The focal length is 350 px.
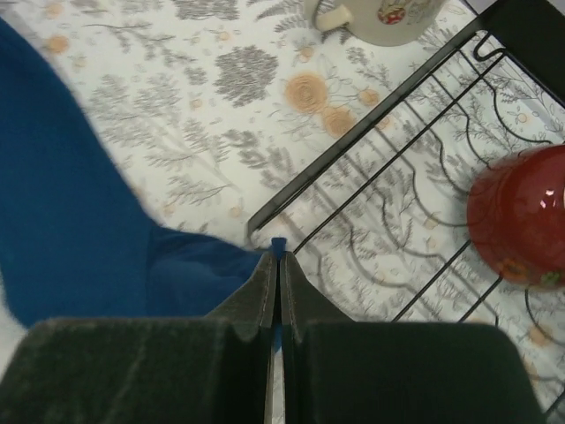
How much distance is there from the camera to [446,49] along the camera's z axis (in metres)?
0.273

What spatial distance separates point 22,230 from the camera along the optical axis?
28.0cm

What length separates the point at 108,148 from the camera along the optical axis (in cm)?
30.7

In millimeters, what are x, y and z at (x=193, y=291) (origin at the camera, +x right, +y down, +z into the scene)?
(-65, 55, 252)

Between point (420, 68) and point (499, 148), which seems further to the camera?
point (499, 148)

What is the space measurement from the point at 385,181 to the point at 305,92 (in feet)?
0.361

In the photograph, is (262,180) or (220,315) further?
(262,180)

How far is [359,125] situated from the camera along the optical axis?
0.822 ft

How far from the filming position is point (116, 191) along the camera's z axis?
0.971ft

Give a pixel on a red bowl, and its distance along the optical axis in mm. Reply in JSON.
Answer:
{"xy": [521, 216], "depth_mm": 240}

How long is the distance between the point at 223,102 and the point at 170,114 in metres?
0.049

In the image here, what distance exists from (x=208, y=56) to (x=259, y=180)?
13.0 cm

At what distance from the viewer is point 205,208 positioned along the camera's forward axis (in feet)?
0.985

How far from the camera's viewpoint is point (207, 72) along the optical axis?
321mm

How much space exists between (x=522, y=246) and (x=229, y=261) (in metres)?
0.213

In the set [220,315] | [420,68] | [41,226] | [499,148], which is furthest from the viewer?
[499,148]

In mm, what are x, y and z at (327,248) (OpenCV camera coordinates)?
(38, 28, 296)

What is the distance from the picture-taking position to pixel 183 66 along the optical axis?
321 mm
